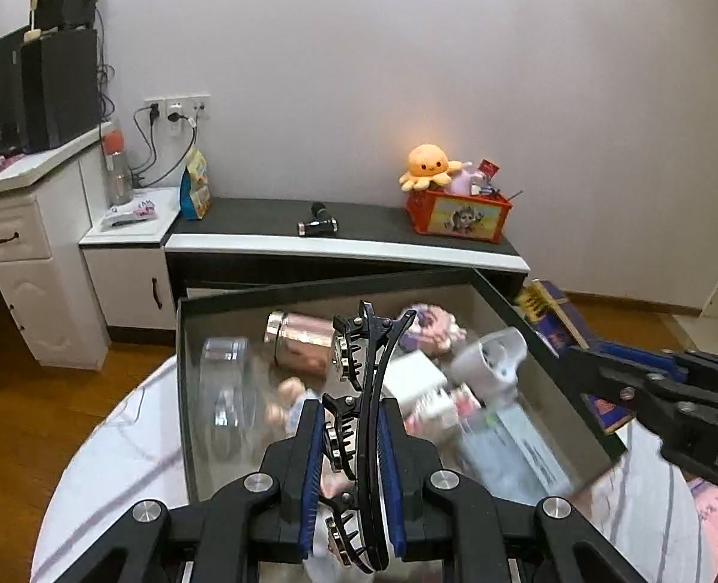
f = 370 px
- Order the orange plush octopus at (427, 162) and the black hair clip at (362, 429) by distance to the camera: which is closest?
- the black hair clip
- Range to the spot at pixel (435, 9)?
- approx. 0.959 m
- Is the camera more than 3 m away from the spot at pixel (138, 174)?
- no
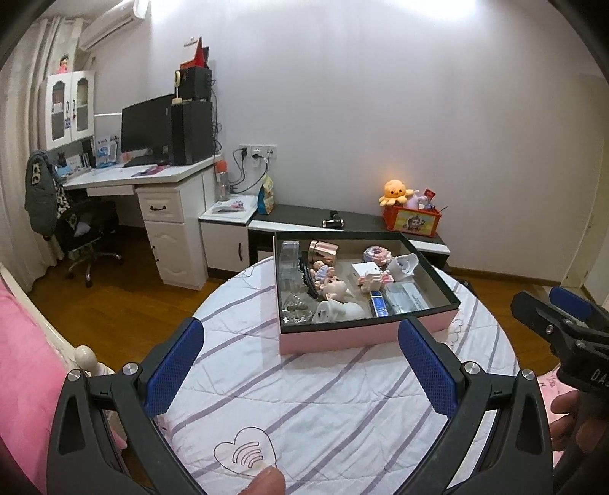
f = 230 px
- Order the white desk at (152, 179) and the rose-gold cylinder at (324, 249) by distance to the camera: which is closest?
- the rose-gold cylinder
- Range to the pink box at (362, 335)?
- approx. 0.288 m
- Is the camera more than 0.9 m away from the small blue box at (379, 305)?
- no
